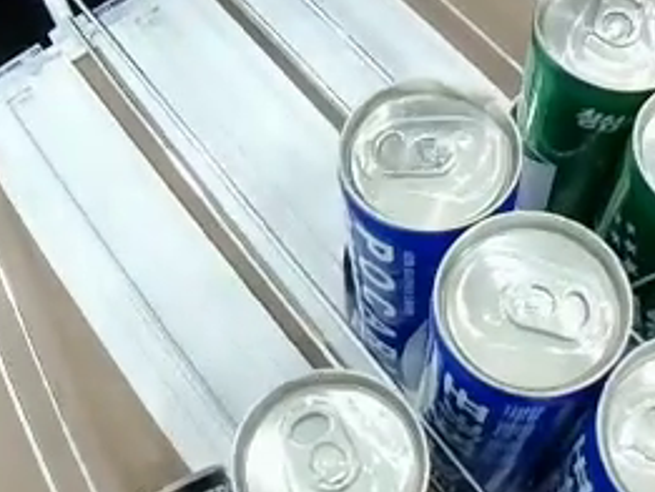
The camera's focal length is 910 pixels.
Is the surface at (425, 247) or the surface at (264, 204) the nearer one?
surface at (425, 247)

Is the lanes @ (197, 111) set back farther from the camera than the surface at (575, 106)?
Yes

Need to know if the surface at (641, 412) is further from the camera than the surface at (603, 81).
No

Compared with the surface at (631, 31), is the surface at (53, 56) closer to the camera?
No

